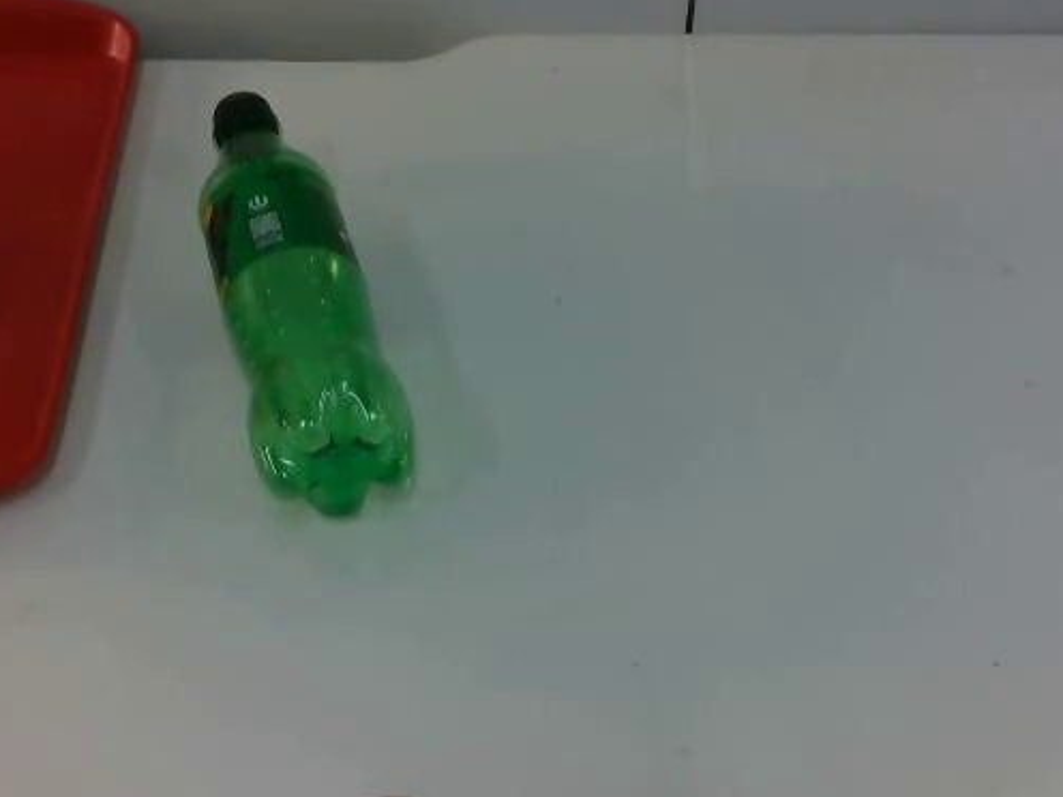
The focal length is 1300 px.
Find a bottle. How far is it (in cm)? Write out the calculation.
Location: (328, 403)
Edge pixels: (227, 323), (363, 282)
Size in pixels = √((363 − 227)² + (323 − 282)²) = 142 px
Physical size ≈ 5.6 cm
Depth = focal length × physical size ÷ size in pixels = 1300 × 5.6 ÷ 142 = 51.3 cm
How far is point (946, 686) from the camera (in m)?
0.452
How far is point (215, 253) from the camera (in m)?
0.541
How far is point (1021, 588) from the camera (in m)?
0.479
